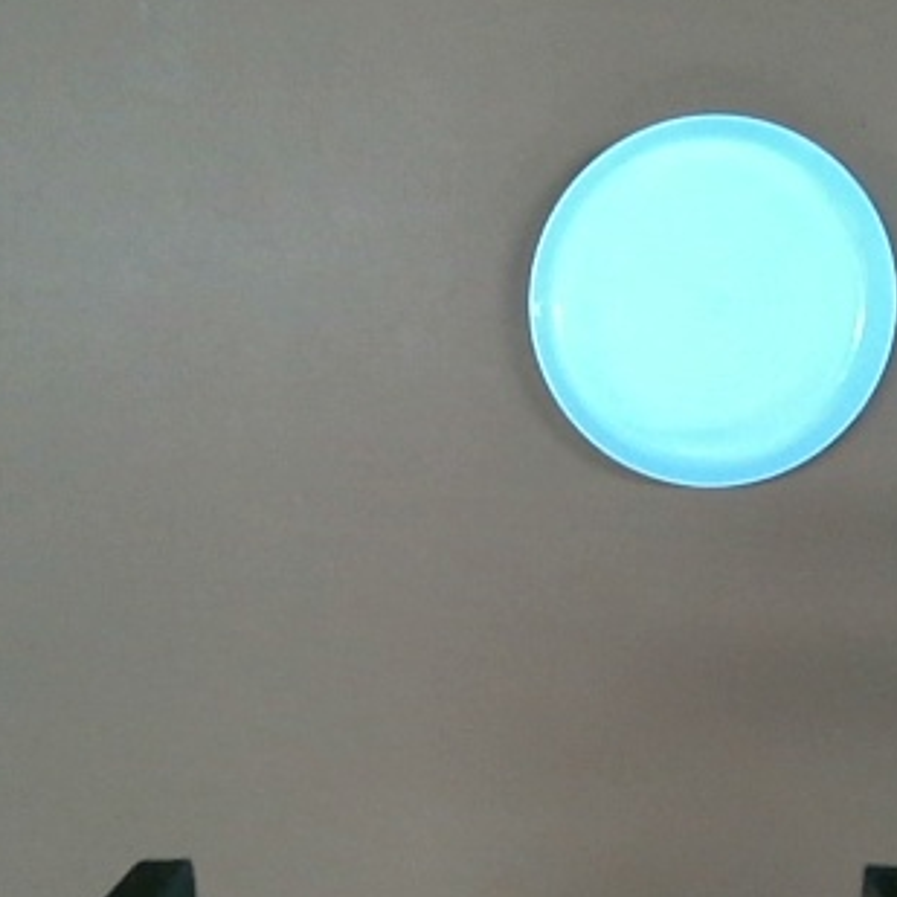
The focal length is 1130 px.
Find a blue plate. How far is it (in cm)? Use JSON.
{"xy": [715, 274], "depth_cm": 57.9}
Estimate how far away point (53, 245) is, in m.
0.579
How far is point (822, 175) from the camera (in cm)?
56.5
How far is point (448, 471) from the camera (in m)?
0.596
